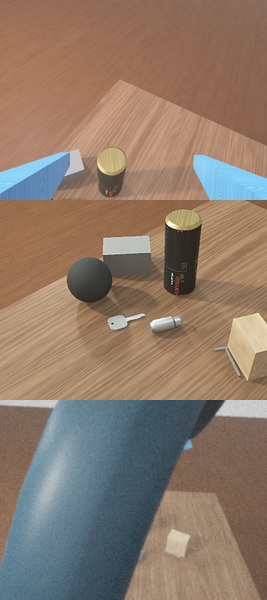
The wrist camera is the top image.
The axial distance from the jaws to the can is 173 mm.
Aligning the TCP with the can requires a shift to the left.
